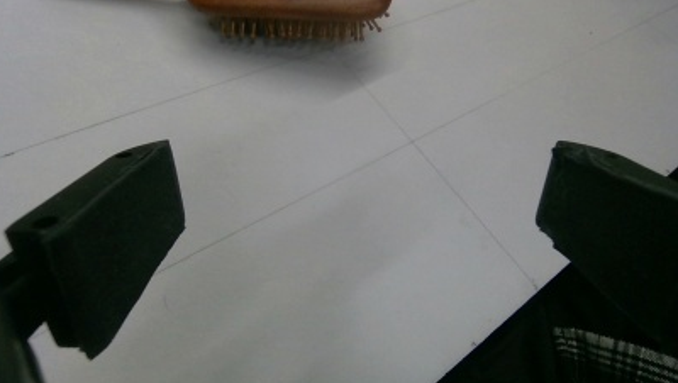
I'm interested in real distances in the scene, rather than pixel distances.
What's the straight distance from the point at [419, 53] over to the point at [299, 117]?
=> Around 11.3cm.
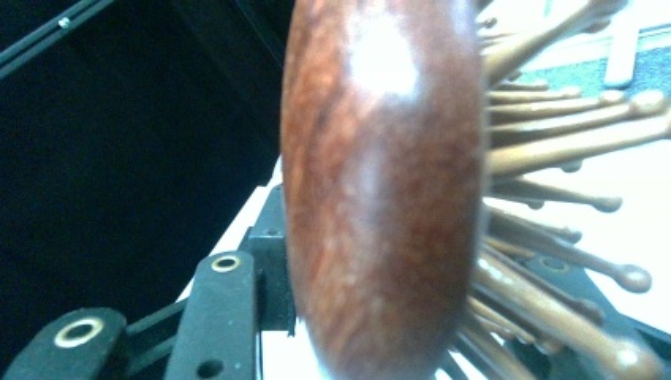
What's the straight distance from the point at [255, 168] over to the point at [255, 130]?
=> Around 15.2cm.
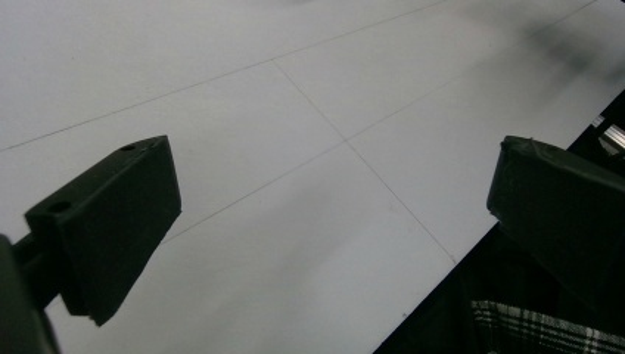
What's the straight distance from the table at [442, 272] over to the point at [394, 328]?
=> Around 4.8cm.
